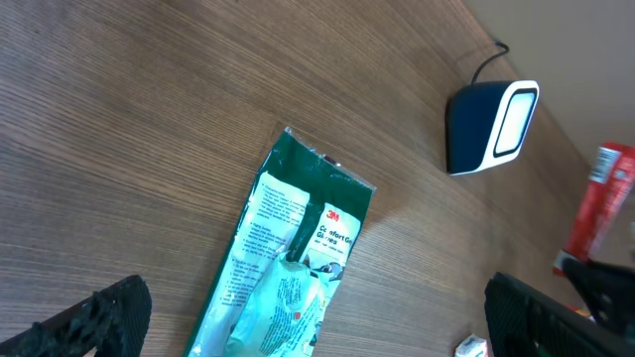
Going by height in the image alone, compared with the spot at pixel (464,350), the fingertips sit higher.
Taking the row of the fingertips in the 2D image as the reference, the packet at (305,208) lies above it.
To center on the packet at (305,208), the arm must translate left.
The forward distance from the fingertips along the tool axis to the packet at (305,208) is 7 inches.
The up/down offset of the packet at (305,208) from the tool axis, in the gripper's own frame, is 3 inches down.
